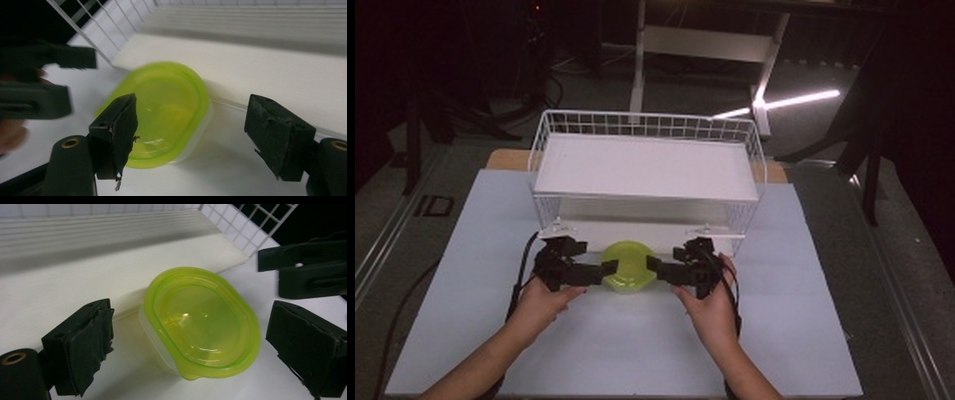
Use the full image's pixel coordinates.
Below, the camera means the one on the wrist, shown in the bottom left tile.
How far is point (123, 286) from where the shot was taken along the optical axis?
19.5 centimetres

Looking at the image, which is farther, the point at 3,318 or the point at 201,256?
the point at 201,256

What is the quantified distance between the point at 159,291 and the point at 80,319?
79 mm

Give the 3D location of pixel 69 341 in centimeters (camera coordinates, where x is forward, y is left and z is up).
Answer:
(6.5, 3.8, -1.5)

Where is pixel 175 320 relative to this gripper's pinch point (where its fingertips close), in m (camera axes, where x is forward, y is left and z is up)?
(0.030, 0.008, -0.007)

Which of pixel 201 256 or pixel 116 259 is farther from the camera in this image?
pixel 201 256

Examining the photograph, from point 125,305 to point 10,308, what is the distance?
3.62 inches

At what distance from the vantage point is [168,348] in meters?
0.12

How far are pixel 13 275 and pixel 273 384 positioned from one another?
29.1 cm

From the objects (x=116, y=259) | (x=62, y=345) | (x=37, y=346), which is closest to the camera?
(x=62, y=345)

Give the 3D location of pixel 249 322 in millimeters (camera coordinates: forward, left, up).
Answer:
(164, -70, -18)

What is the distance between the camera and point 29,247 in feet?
0.59

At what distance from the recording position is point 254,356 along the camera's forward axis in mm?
142

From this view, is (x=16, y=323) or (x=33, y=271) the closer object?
(x=16, y=323)

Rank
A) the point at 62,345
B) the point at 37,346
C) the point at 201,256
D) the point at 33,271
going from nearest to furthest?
the point at 62,345 → the point at 37,346 → the point at 33,271 → the point at 201,256

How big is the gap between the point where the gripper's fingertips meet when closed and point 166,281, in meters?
0.05

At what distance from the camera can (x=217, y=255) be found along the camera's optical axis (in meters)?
0.30

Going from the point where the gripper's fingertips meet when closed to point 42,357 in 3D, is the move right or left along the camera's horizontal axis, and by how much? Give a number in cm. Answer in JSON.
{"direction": "left", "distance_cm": 5.8}

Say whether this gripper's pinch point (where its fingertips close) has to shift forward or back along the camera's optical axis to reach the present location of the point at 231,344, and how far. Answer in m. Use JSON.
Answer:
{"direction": "forward", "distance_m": 0.031}

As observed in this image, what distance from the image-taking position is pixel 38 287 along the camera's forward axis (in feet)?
0.53

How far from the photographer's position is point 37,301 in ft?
0.50

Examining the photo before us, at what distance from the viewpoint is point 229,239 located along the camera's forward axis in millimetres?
351

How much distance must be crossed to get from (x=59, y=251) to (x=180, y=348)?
0.17 meters

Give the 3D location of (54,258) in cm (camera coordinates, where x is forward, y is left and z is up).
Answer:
(18.4, 12.4, 4.6)

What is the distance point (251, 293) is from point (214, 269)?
0.08 metres

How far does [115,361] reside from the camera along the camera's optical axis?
0.16 metres

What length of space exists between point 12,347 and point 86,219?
179mm
